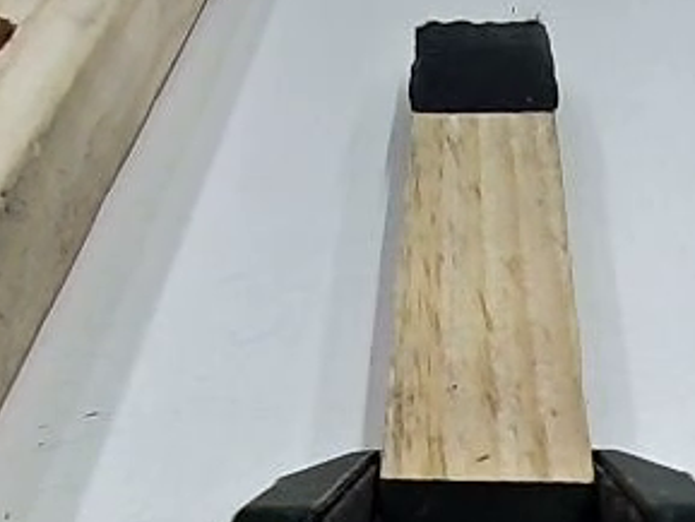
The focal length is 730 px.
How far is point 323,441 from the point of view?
0.116m

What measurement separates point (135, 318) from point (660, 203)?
10.1 centimetres

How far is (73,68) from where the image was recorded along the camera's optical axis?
0.498 ft

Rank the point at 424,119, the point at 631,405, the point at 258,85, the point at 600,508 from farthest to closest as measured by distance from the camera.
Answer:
the point at 258,85 → the point at 424,119 → the point at 631,405 → the point at 600,508

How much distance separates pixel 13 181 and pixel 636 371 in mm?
103

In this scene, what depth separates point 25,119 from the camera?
140 mm

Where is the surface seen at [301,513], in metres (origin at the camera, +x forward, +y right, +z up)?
(0.070, -0.005, -0.024)

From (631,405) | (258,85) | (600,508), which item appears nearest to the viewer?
(600,508)

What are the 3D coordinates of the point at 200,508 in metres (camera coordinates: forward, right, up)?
(0.110, -0.022, -0.037)

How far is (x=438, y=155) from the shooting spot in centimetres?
13.5

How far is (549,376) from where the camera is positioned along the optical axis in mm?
99

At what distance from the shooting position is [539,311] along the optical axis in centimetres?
10.7

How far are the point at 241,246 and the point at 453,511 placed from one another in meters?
0.078

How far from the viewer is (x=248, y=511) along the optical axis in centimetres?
7.2

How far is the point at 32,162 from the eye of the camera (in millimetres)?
137

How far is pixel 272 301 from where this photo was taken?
0.455ft

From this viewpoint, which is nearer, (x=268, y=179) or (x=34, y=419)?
(x=34, y=419)

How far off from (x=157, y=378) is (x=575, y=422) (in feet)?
0.233

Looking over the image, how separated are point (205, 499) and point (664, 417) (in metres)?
0.073

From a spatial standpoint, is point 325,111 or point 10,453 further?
point 325,111

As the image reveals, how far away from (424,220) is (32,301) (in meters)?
0.067

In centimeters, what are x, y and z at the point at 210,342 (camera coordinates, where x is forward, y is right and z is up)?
(13.3, -2.3, -1.5)

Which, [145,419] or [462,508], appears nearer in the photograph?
[462,508]
